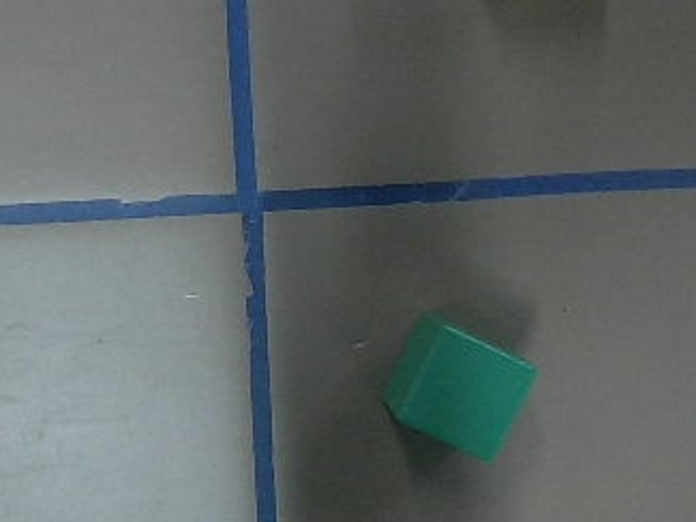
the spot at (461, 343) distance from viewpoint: 45.7 cm
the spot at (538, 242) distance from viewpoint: 50.7 cm
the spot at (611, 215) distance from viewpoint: 51.0 cm
